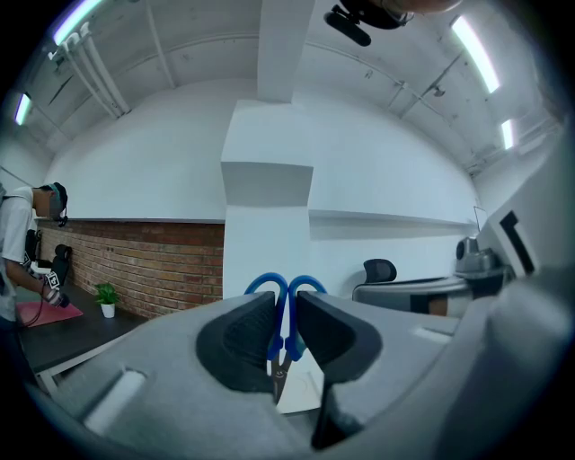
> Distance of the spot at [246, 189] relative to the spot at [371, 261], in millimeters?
847
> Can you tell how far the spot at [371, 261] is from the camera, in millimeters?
776
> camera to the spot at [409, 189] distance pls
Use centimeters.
91.4
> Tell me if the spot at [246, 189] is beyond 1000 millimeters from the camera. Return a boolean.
false
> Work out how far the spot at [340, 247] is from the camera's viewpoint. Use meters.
0.875
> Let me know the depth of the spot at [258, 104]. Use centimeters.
62.4
